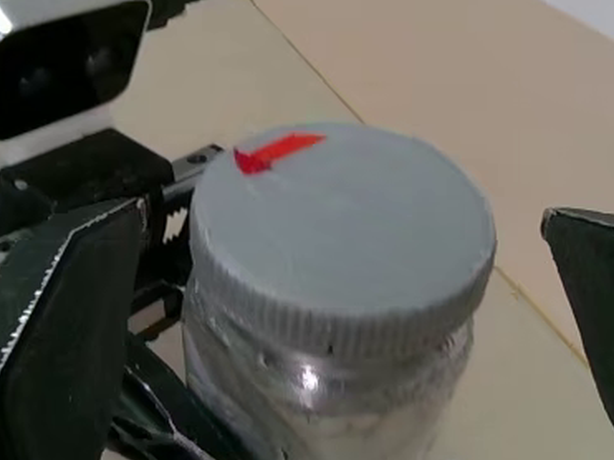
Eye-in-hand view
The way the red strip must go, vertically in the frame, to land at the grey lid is down.
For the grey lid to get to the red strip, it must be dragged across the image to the left.
